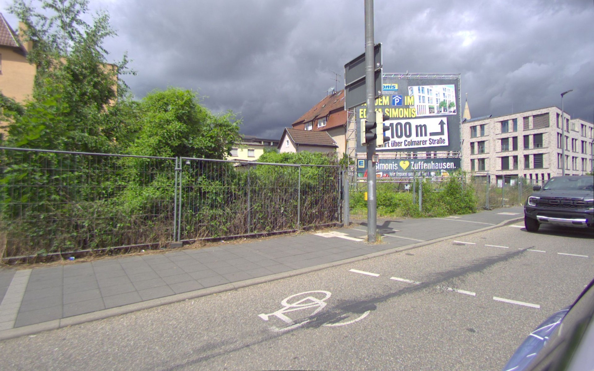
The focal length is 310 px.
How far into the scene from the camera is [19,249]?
213 inches

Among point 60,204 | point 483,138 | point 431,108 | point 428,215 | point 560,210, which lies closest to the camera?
point 60,204

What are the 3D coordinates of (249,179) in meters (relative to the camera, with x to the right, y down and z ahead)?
(-1.13, -0.05, 7.98)

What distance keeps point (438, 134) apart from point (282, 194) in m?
12.5

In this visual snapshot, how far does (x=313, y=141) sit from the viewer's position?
96.4ft

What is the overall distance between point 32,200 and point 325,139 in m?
26.6

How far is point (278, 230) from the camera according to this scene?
8486 mm

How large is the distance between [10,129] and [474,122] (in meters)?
72.3

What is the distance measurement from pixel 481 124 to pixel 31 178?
2816 inches

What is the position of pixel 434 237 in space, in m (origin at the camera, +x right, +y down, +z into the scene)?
(3.77, 1.43, 8.19)

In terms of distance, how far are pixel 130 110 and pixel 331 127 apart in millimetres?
31387

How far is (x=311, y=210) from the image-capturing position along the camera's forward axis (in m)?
9.34

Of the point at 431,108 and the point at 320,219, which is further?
the point at 431,108

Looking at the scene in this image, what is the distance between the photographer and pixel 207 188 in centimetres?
768

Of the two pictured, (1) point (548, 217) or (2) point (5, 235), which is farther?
(1) point (548, 217)

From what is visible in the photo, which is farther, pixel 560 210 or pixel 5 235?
pixel 560 210

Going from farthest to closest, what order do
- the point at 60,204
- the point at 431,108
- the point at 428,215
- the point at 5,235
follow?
1. the point at 431,108
2. the point at 428,215
3. the point at 60,204
4. the point at 5,235

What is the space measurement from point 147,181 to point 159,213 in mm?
961

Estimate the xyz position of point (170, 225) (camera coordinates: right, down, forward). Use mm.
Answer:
(-2700, 929, 6786)

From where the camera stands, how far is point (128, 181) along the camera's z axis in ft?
26.2

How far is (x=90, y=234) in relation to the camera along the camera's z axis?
19.8ft

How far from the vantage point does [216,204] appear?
25.8 ft

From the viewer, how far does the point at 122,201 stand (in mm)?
7481
